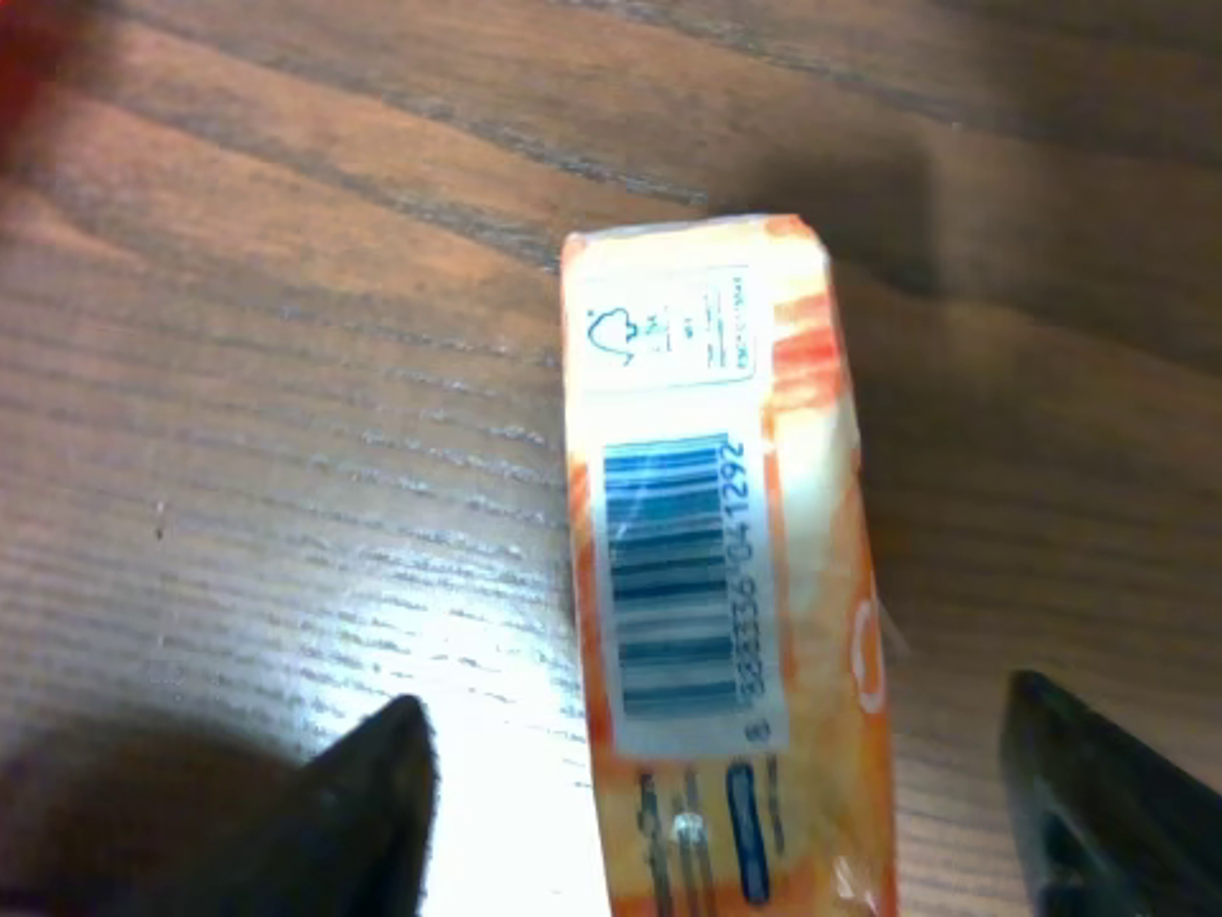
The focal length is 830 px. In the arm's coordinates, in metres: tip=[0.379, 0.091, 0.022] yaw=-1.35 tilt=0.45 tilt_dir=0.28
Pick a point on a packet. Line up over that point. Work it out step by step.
Packet: at (721, 559)
Where the gripper would land: (698, 758)
Gap right in the picture ~ 0.003 m
Gap up in the picture ~ 0.025 m
Picture right, in the arm's axes = (cos(yaw), sin(yaw)) = (cos(-1.35), sin(-1.35)) = (0.219, -0.976)
Picture up, in the arm's axes = (-sin(yaw), cos(yaw)) = (0.976, 0.219)
Move = gap right * picture right + gap up * picture up = 0.003 * (0.219, -0.976) + 0.025 * (0.976, 0.219) = (0.025, 0.003) m
Target = tip + move = (0.379, 0.091) + (0.025, 0.003) = (0.404, 0.094) m
Length of the move = sqrt(0.025**2 + 0.003**2) = 0.025 m
Lined up before the move (within 0.02 m)? 0.025 >= 0.02, so no
